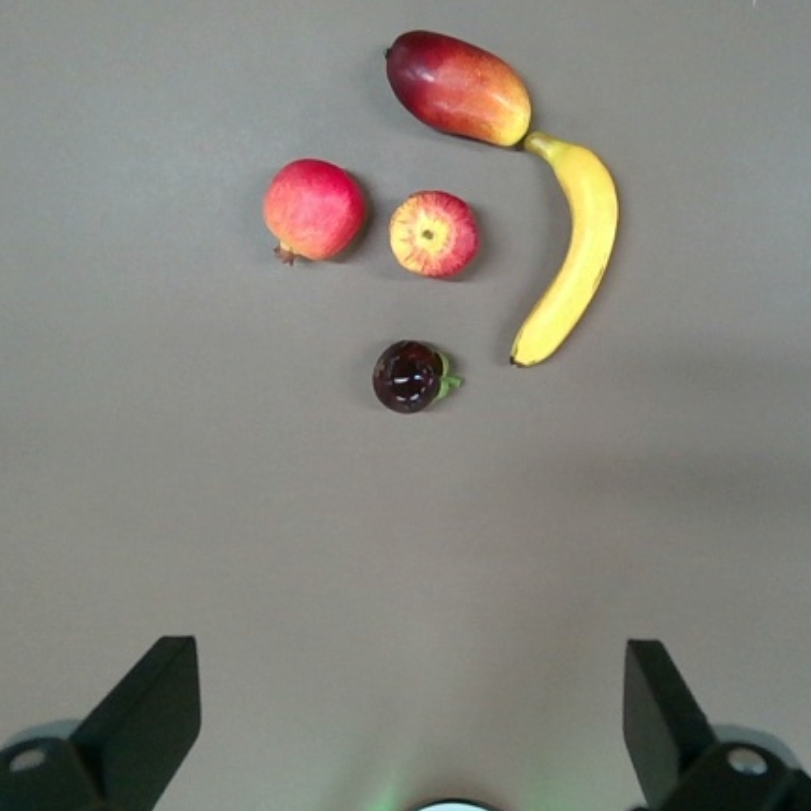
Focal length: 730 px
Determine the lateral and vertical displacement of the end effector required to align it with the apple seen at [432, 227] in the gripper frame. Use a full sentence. The in-plane displacement from the gripper axis to the apple seen at [432, 227] amounts to 1 cm left and 16 cm up.
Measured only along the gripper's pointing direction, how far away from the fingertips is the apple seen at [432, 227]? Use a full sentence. The approach depth from the fingertips to the apple seen at [432, 227] is about 42 cm.
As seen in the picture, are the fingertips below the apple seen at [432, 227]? Yes.
